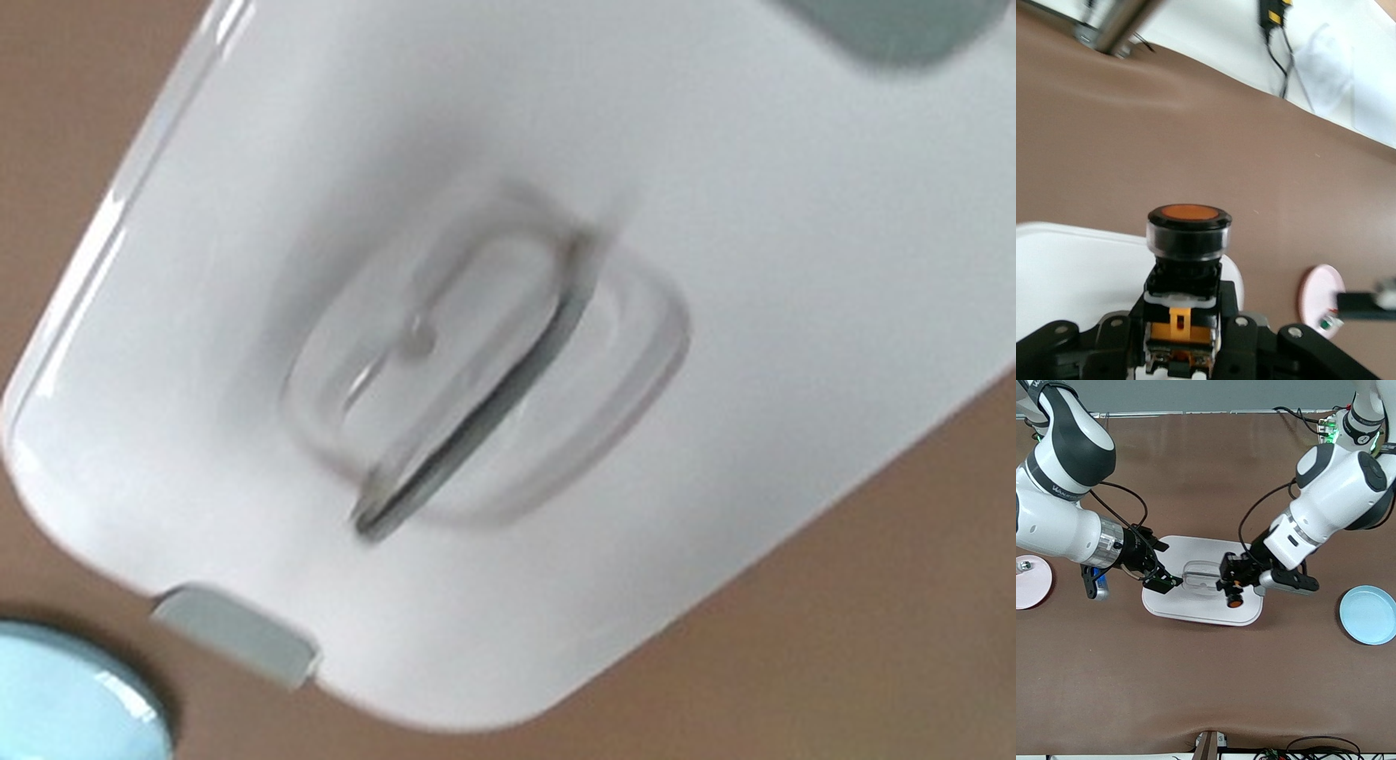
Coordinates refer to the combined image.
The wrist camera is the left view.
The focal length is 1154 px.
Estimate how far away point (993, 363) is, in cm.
31.8
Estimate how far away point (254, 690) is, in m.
0.71
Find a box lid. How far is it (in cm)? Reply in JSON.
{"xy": [595, 111], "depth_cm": 29.1}
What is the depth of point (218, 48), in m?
0.30
